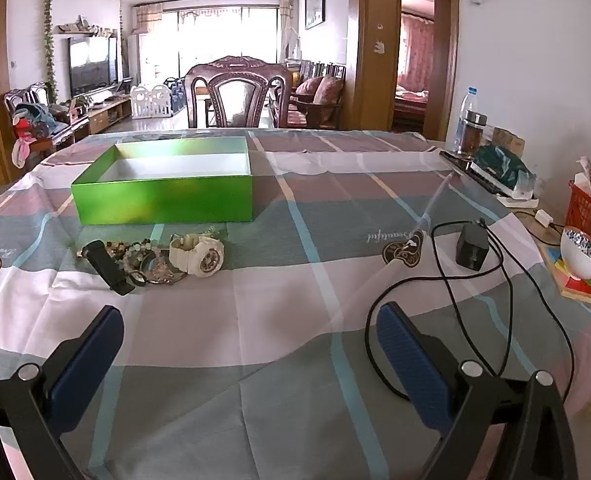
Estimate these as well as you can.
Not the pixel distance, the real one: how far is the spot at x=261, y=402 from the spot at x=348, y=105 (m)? Roughly 2.59 m.
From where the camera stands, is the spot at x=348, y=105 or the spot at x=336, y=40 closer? The spot at x=348, y=105.
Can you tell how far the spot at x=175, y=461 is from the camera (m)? Roughly 0.16 m.
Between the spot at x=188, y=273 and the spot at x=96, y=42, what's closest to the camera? The spot at x=188, y=273.
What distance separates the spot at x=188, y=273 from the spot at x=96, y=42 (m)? Roughly 5.43 m.
